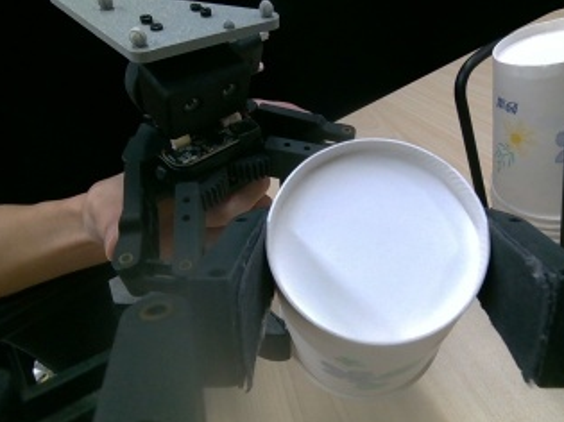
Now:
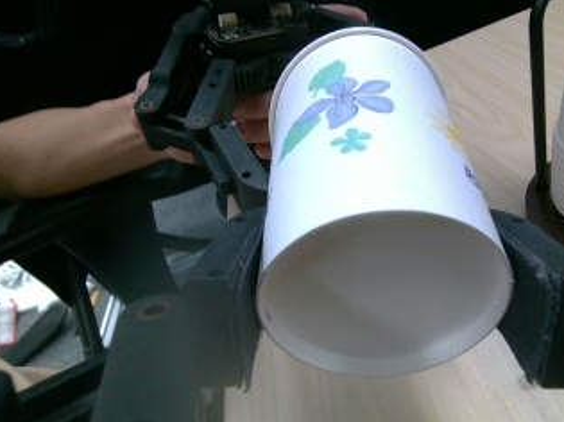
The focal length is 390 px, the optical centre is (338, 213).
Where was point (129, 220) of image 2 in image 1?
[85, 305]
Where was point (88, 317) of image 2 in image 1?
hidden
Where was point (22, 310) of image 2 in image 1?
out of view
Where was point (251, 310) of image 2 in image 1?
on the gripper
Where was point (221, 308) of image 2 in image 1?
on the gripper
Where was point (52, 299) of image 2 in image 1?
out of view
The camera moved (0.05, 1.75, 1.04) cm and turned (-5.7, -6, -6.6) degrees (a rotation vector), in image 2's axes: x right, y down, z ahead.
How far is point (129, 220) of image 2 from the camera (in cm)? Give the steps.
Same point in image 1: (85, 305)
Lens distortion: small
With the camera's turn undone = (85, 305) rotated by (5.7, 6, 6.6) degrees = (137, 236)
Disparity in y = 236 − 220 = 16 px
Pixels from centre = 236 − 213 = 23 px
Depth = (focal length × move down − pixels from centre × move ahead) / disparity = (390 × 1.75 − 23 × 1.04) / 16 = (682.5 − 23.92) / 16 = 658.58 / 16 = 41.2 cm
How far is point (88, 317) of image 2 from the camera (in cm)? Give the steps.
Same point in image 1: hidden, so can't triangulate
Estimated depth ≈ 121.3 cm
